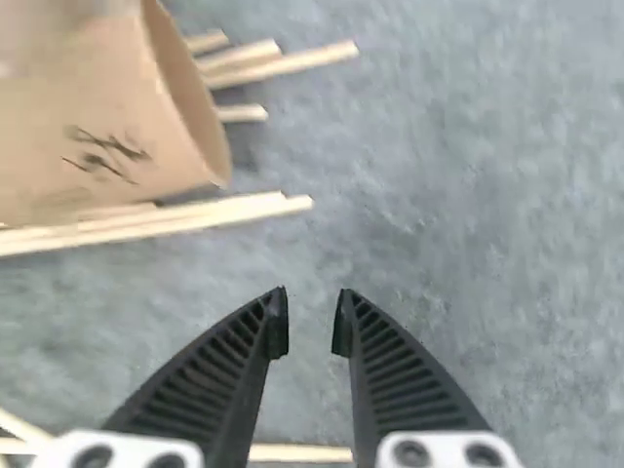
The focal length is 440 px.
Input: how far is the spot at pixel 400,380 from the fallen cup at 89,128 in real life
No need to be exact. Reply in plain English.
Output: Around 125 mm, point to point.
Input: Please report the distance between the lens and the fallen cup at 89,128. No need to be exact. Reply in plain English.
Output: Depth: 147 mm.
Input: Find the depth of the spot at pixel 97,50. No need to be exact. Reply in plain English.
Output: Looks like 137 mm.
Input: Does the spot at pixel 378,450 lie beyond 30 mm of the camera? Answer yes or no.
Output: yes
Input: For this image, determine the depth of the spot at pixel 166,96. No need to be exact. Reply in plain English.
Output: Looks like 145 mm.
